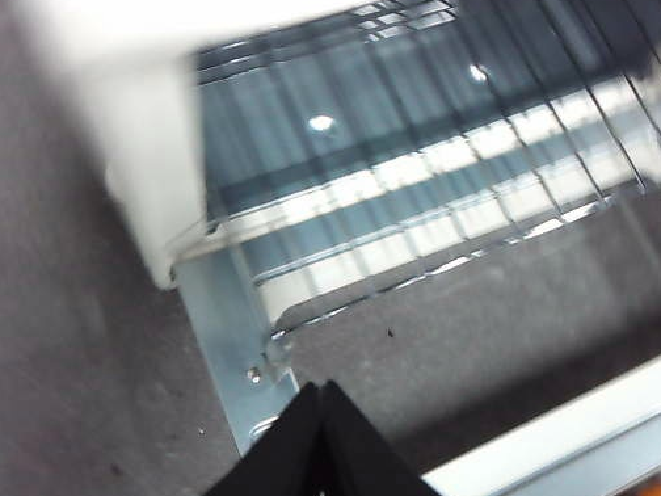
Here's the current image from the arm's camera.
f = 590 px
Q: Tell me if the surface at (605,427) is farther away than the surface at (286,459).
1) Yes 2) No
A: 1)
Q: in the picture how much farther away the surface at (68,299) is than the surface at (156,200)
1) 5.5 centimeters 2) 9.6 centimeters
A: 2)
Q: Quick one: depth of the surface at (396,433)?
1) 29.9 centimeters 2) 62.7 centimeters
A: 1)
Q: Is the surface at (60,210) nearer than 40 centimeters to the camera or not?
1) Yes 2) No
A: 1)
